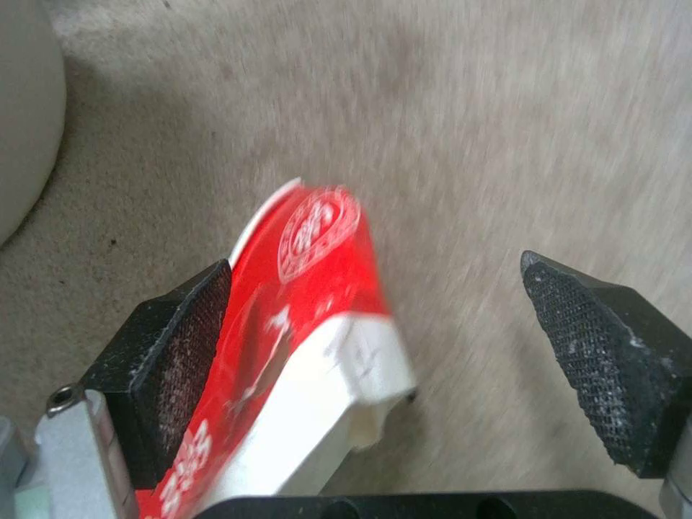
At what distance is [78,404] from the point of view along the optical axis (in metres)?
0.07

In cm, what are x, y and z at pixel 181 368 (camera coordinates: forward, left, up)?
(8.9, 4.2, -2.1)

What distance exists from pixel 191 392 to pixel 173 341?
0.01 metres

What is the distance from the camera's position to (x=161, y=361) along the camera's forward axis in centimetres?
8.1

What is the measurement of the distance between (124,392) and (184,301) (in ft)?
0.08

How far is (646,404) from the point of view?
0.07 metres

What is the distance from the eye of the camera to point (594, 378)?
0.09m

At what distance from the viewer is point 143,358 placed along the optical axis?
77 millimetres

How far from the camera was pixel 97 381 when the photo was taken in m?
0.07

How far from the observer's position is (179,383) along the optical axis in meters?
0.09

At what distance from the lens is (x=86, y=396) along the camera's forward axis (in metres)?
0.07

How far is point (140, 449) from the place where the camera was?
76 millimetres

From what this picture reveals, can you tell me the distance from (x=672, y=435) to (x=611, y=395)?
0.01m

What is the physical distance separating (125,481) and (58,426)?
0.051 ft

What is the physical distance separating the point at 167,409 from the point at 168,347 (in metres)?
0.01

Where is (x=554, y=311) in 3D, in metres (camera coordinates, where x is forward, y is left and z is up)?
(0.104, -0.062, -0.012)

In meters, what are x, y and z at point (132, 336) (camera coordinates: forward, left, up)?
(0.083, 0.051, -0.014)
